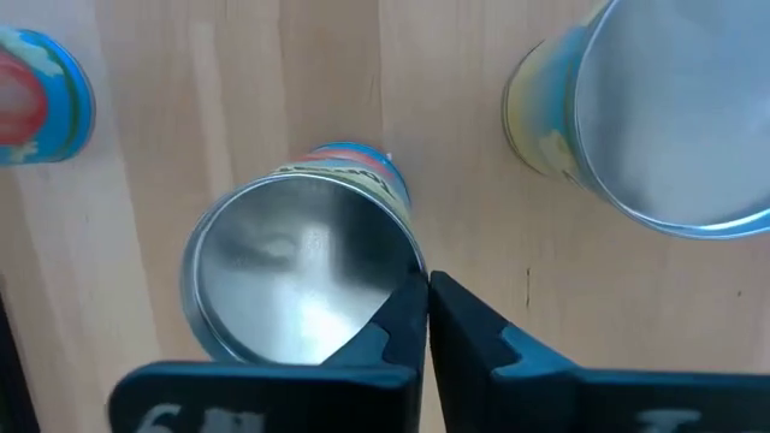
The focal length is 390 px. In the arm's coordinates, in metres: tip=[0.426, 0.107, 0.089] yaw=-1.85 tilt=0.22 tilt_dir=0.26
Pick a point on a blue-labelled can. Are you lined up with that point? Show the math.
Blue-labelled can: pixel (290, 277)
Going straight down, the gripper lands at: (430, 229)
Gap right in the picture ≈ -0.040 m
Gap up in the picture ≈ 0.001 m
Picture right, in the arm's axes = (cos(yaw), sin(yaw)) = (cos(-1.85), sin(-1.85)) = (-0.276, -0.961)
Picture up, in the arm's axes = (-sin(yaw), cos(yaw)) = (0.961, -0.276)
Move = gap right · picture right + gap up · picture up = -0.040 · (-0.276, -0.961) + 0.001 · (0.961, -0.276) = (0.012, 0.038) m
New position = tip + move = (0.426, 0.107) + (0.012, 0.038) = (0.438, 0.145) m
Distance to move = √(0.012² + 0.038²) = 0.040 m
Lined up (within 0.02 m)? 0.040 ≥ 0.02, so no
